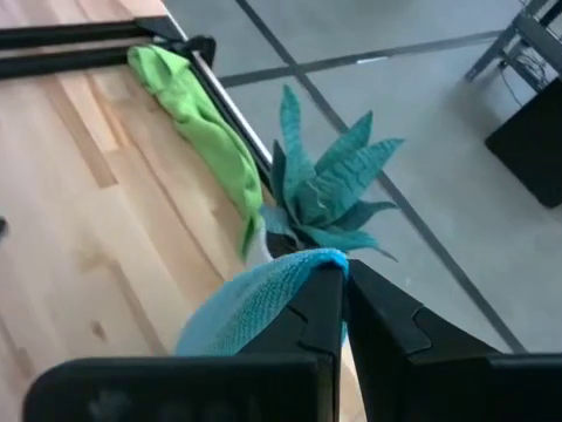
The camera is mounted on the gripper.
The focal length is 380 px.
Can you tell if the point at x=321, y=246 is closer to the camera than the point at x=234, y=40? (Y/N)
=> Y
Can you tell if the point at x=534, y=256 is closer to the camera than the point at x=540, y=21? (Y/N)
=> Y
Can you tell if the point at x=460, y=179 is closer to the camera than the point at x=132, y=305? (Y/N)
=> N
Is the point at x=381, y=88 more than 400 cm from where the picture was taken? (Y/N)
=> N
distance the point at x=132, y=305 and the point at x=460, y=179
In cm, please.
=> 212
